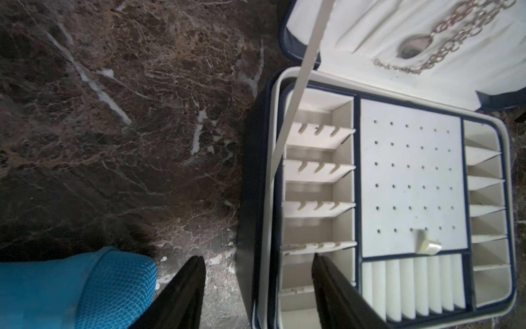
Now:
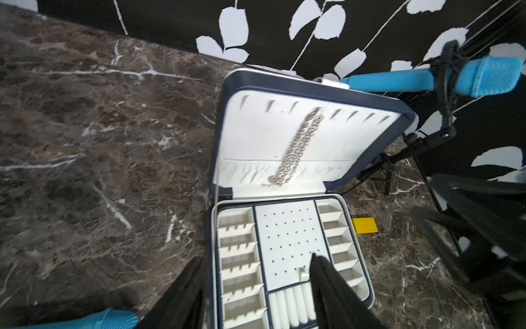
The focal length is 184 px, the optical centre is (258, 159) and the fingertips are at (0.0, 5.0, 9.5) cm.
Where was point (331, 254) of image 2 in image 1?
[470, 218]
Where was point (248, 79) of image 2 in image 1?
out of view
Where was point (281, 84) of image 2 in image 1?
out of view
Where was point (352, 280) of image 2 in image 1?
[482, 266]
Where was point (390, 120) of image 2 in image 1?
out of view
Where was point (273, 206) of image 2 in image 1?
[393, 109]
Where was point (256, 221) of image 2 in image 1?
[359, 128]
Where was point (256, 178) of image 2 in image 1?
[373, 40]
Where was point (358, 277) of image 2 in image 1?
[496, 264]
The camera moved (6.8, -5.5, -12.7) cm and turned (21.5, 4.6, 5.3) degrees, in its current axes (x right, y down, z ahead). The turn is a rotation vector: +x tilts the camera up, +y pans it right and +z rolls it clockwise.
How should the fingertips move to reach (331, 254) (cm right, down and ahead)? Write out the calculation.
Same point in image 1: (470, 218)
Lens distortion: small
Corrected for the turn = (470, 218) rotated by (-21.5, -4.6, -5.3) degrees = (481, 275)
Disparity in x = 481 - 331 = 150 px
Pixels from centre = 481 - 258 = 223 px
Depth = (focal length * move right - pixels from centre * move ahead) / disparity = (184 * 6.8 - 223 * (-12.7)) / 150 = (1251.2 - (-2832.1)) / 150 = 4083.3 / 150 = 27.2 cm
Right of the camera ≈ 10.8 cm
Down from the camera ≈ 13.2 cm
Offset = (right, down, depth) - fingertips = (10.8, 13.2, 27.2) - (0.0, 5.0, 9.5) = (10.8, 8.2, 17.7) cm
Between the fingers? no
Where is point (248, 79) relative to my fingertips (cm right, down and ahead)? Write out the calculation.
Same point in image 1: out of view, so can't triangulate
Estimated depth ≈ 15.8 cm
Right of the camera ≈ -0.9 cm
Down from the camera ≈ -6.4 cm
Offset = (right, down, depth) - fingertips = (-0.9, -6.4, 15.8) - (0.0, 5.0, 9.5) = (-0.9, -11.4, 6.3) cm
Between the fingers? no
